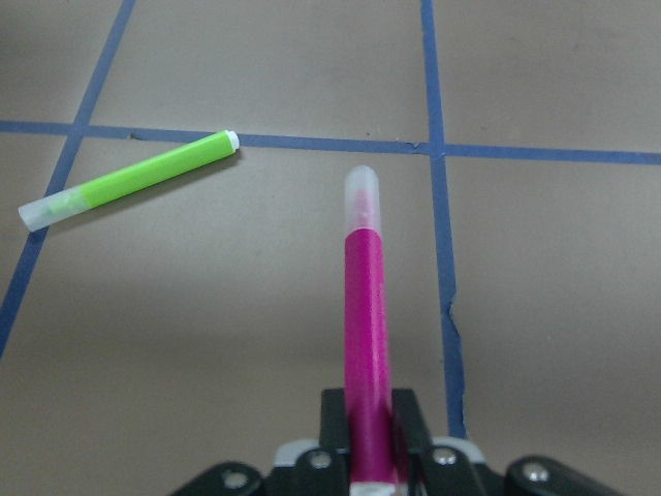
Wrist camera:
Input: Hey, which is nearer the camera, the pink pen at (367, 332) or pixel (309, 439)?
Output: pink pen at (367, 332)
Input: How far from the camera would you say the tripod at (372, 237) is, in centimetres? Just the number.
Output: Not in the image
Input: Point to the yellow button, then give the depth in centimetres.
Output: Not in frame
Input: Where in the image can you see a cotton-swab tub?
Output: No cotton-swab tub in view
